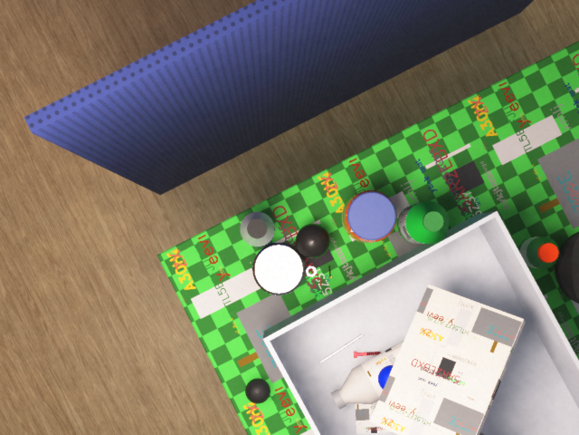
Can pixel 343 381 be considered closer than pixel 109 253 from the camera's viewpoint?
Yes

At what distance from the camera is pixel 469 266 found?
6.203 ft

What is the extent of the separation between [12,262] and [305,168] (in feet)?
2.461

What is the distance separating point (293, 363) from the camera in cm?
188.2

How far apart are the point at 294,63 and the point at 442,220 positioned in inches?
13.28

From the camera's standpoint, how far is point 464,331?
1747 mm

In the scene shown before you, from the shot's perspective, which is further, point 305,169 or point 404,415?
point 305,169

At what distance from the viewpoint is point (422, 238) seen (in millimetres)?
1748

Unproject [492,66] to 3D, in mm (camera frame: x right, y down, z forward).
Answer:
(500, -371, 2827)

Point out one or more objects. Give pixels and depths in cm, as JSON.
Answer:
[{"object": "can", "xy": [279, 268], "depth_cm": 185.4}, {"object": "jar", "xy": [369, 217], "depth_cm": 178.1}]

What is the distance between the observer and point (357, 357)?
1.884 metres

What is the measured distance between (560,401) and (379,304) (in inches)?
13.31

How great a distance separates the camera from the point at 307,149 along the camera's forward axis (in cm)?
281.4

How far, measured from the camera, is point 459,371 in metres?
1.729

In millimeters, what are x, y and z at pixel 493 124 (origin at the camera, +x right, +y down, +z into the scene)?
(338, -154, 1901)

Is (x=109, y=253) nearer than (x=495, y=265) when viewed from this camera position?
No

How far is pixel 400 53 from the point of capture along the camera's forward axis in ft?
7.839

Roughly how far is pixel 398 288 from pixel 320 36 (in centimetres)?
46.4
